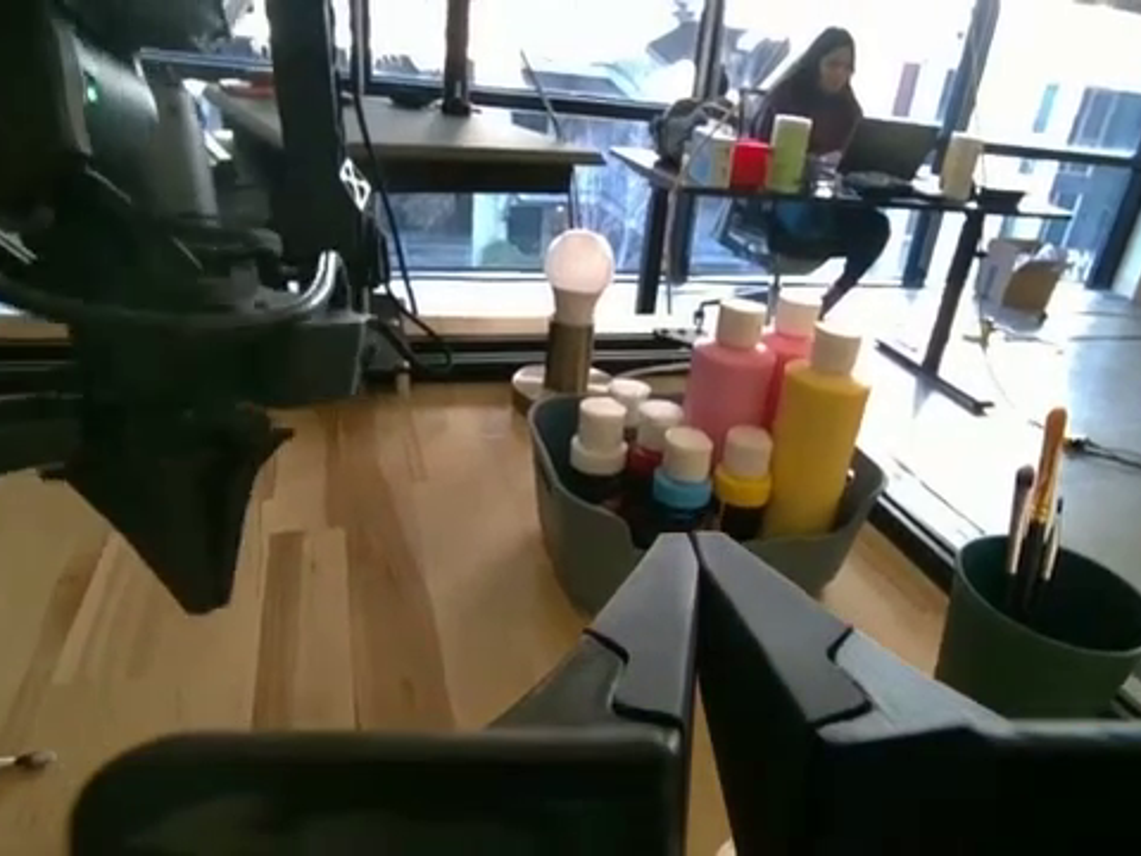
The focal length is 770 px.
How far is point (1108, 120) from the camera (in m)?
4.378
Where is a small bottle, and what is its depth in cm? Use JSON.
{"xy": [745, 486], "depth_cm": 44.0}
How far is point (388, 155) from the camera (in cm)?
104.2
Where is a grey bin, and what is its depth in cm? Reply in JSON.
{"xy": [585, 536], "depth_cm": 40.8}
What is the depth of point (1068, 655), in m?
0.296
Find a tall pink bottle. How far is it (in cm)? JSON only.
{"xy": [728, 367], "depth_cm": 44.4}
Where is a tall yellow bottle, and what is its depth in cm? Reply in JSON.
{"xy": [823, 400], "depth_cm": 42.6}
